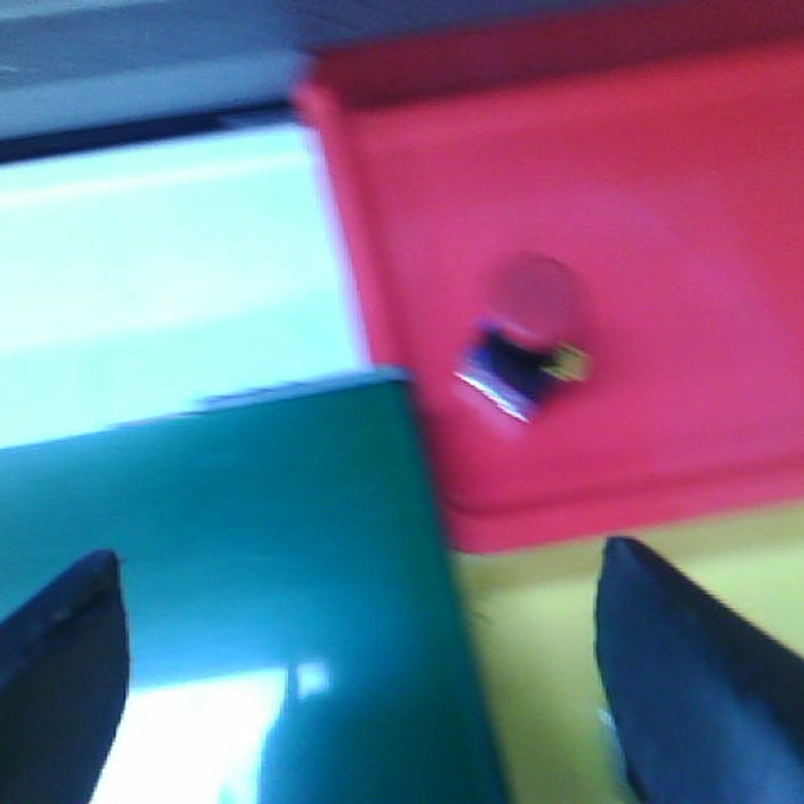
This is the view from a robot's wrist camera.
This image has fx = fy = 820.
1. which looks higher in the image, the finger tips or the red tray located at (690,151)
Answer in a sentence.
The red tray located at (690,151) is higher in the image.
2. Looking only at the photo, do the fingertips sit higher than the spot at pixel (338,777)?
Yes.
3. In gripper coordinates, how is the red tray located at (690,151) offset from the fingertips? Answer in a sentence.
The gripper-frame move from the fingertips to the red tray located at (690,151) is 162 mm right, 33 mm up and 334 mm forward.
